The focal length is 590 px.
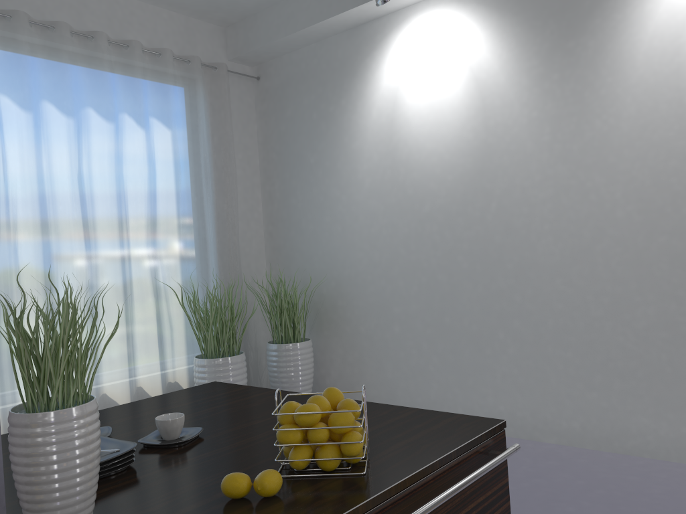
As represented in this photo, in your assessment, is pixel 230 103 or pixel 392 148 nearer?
pixel 392 148

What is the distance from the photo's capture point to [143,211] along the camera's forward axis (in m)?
4.59

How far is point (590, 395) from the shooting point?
3772 millimetres

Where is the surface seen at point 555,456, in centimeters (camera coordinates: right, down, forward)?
(132, 124, 369)

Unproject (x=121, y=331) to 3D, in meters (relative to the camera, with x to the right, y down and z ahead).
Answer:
(-1.64, 0.55, 4.40)

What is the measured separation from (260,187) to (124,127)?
1459 millimetres

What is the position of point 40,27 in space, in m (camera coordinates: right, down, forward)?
(-2.10, -1.60, 4.13)

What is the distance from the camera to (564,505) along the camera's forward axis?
3001mm

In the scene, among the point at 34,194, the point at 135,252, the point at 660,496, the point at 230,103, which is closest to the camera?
the point at 660,496

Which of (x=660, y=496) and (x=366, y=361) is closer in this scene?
(x=660, y=496)

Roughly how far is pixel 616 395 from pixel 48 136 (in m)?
4.13

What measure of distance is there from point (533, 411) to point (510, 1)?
277 centimetres

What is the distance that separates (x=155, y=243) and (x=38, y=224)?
0.92 metres

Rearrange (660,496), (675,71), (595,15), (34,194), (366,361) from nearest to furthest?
1. (660,496)
2. (675,71)
3. (595,15)
4. (34,194)
5. (366,361)

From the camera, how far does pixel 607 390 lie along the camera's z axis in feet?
12.1

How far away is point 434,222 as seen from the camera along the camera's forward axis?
4456 millimetres

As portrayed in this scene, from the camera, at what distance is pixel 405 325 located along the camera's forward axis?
15.3 ft

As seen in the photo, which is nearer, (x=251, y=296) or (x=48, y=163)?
(x=48, y=163)

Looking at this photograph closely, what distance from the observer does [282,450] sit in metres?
1.38

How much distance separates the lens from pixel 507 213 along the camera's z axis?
4.08 metres

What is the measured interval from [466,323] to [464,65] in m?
1.85

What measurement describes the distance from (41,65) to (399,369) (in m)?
3.42

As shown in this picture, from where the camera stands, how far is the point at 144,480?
4.40ft
